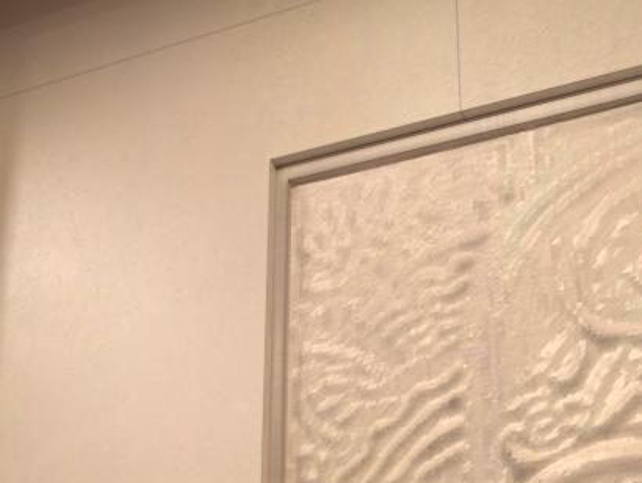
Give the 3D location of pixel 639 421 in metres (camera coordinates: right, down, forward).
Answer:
(0.28, 0.16, 1.25)

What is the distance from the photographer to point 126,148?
163 cm

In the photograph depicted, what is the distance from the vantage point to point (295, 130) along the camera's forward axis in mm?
1530

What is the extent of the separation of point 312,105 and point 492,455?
0.45 m

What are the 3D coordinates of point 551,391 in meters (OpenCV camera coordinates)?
(0.21, 0.14, 1.30)

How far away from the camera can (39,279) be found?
5.22 ft

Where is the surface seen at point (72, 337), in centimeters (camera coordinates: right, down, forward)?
(-28, 11, 153)

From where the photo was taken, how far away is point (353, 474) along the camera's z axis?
1.34 metres

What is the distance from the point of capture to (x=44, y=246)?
5.29ft

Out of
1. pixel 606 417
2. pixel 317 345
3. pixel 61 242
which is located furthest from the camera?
pixel 61 242

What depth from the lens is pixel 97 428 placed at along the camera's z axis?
1.46m

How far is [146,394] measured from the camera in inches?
57.3

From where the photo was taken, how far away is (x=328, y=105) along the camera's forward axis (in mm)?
1526

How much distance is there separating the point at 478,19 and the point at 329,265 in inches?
11.7

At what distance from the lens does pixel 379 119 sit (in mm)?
1489

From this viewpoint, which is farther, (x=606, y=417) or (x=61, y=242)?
(x=61, y=242)

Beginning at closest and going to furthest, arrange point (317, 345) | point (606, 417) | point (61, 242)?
point (606, 417), point (317, 345), point (61, 242)

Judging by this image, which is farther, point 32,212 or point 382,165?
point 32,212

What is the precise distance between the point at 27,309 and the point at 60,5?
433 mm

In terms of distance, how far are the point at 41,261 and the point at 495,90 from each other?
0.55 meters

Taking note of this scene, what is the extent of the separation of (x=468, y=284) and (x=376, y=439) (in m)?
0.18

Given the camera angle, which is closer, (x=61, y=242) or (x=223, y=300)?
(x=223, y=300)

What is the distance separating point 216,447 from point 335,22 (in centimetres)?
50
